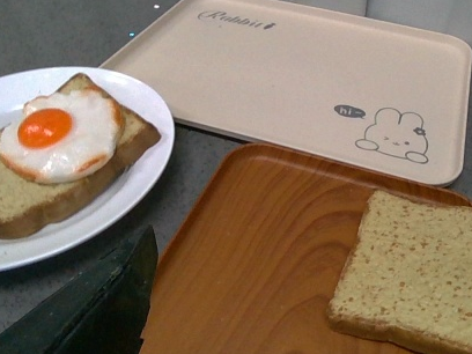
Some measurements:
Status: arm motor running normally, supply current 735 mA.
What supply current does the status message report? The reported supply current is 735 mA.
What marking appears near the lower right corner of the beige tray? It bears a line drawing of a rabbit with a small speech bubble.
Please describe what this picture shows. The picture shows a slice of bread topped with a fried egg on a white plate, a beige tray with a rabbit drawing, and a brown wood-grain tray holding another slice of bread, all on a dark grey surface.
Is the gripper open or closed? That cannot be determined with certainty, as only a dark part at the lower left edge is visible.
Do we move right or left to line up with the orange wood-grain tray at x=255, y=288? left
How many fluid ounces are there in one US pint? 16 US fluid ounces.
